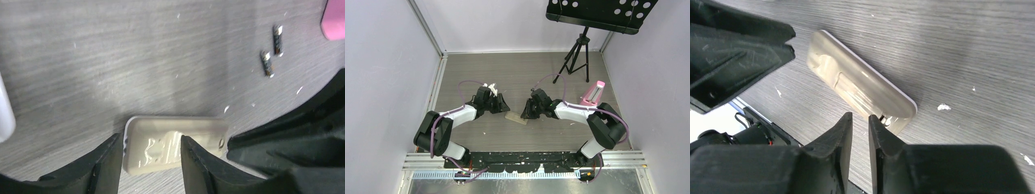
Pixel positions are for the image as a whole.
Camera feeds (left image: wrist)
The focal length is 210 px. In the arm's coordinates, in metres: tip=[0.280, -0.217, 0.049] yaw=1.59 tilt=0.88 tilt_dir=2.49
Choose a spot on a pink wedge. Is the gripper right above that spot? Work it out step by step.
Pink wedge: pixel (343, 14)
Spot straight below the gripper: (133, 131)
Offset right in the image ≈ 0.413 m
Offset up in the image ≈ 0.139 m
Image right, in the arm's axes = (cos(yaw), sin(yaw)) = (cos(1.59), sin(1.59)) = (-0.019, 1.000)
Image up, in the arm's axes = (-sin(yaw), cos(yaw)) = (-1.000, -0.019)
Move = offset right × image right + offset up × image up = 0.413 × (-0.019, 1.000) + 0.139 × (-1.000, -0.019) = (-0.147, 0.410) m
New position = tip + move = (0.280, -0.217) + (-0.147, 0.410) = (0.133, 0.193) m
Distance to move = √((-0.147)² + 0.410²) = 0.436 m
Lined up (within 0.02 m)? 0.436 ≥ 0.02, so no
